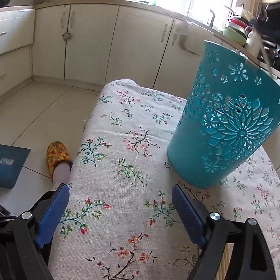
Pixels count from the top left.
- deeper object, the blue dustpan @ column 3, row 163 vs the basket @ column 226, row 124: the blue dustpan
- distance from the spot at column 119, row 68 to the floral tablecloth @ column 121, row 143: 0.959 metres
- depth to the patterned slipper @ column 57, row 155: 0.525 metres
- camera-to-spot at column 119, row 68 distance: 0.986 metres
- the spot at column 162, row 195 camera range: 0.157 metres
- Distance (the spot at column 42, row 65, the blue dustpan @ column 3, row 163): 0.933 metres
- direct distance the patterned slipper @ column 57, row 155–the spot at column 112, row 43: 0.823 metres
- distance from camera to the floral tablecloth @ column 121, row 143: 0.193 metres
